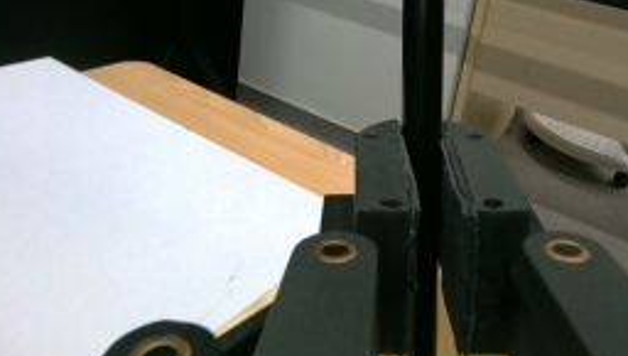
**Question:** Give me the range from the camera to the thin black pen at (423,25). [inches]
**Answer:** The depth is 3.6 inches.

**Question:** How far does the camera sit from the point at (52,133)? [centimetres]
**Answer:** Around 42.6 centimetres.

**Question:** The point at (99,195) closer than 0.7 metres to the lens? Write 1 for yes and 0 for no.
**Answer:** 1

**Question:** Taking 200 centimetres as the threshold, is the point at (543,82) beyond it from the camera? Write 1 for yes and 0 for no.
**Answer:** 0

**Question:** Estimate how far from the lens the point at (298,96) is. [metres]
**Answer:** The point at (298,96) sits about 1.758 metres away.

